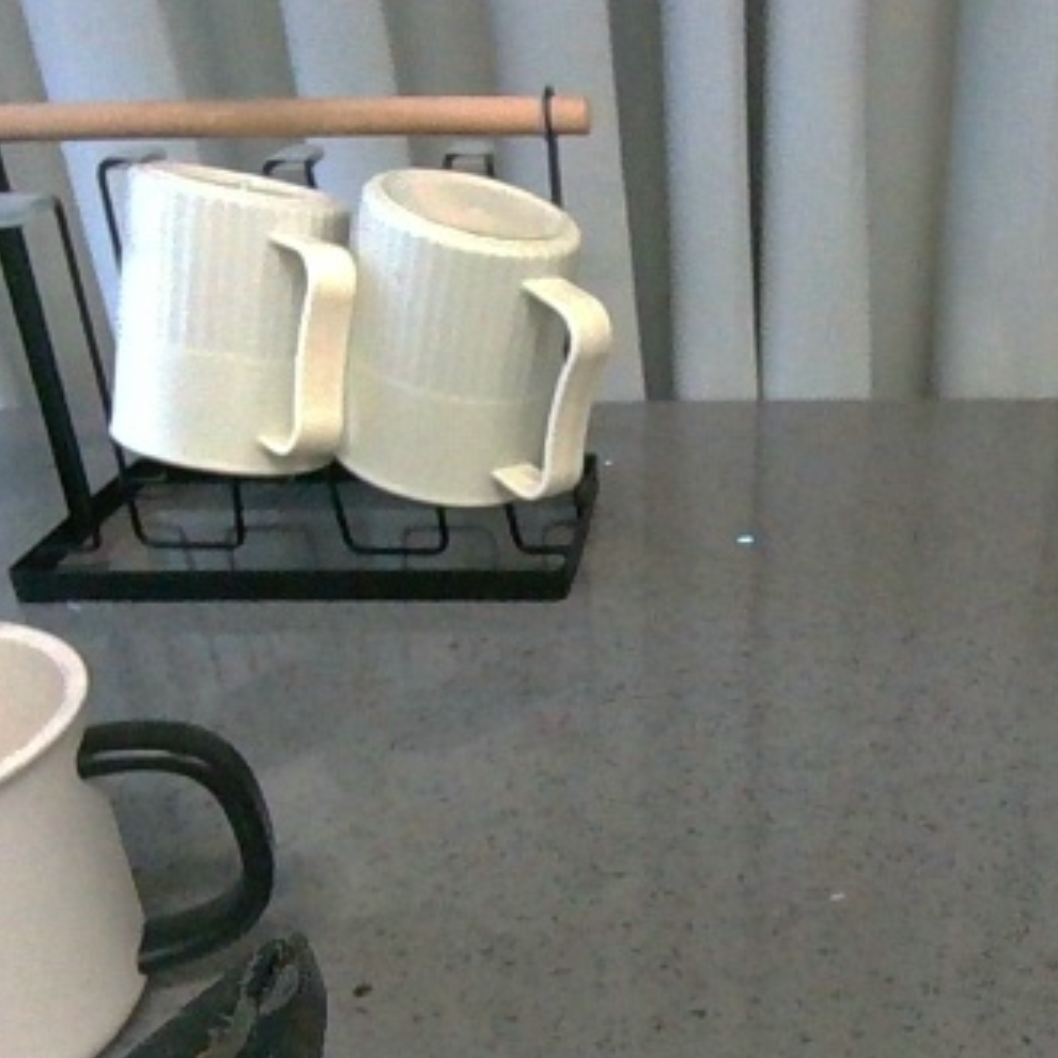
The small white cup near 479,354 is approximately 8.8 cm in width.
